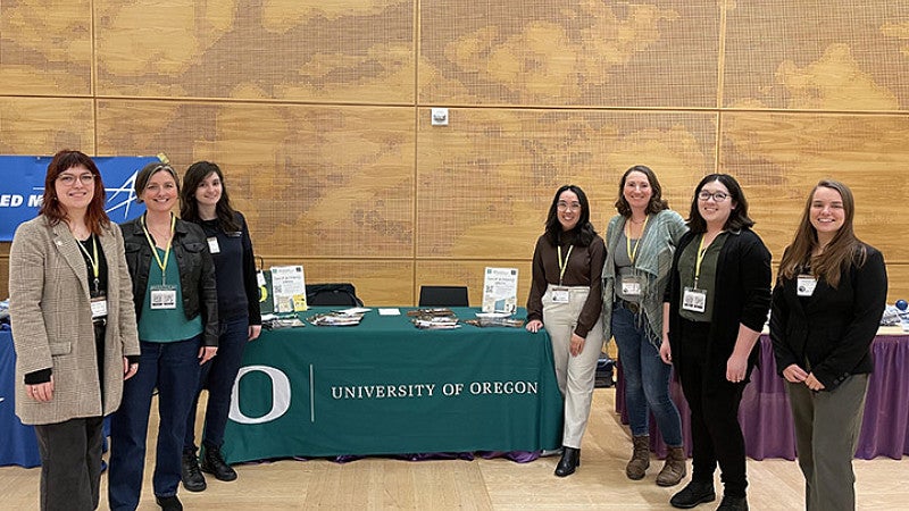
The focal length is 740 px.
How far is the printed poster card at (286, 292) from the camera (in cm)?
417.6
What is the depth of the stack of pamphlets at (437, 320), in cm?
416.4
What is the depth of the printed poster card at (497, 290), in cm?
424.2
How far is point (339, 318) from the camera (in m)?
4.11
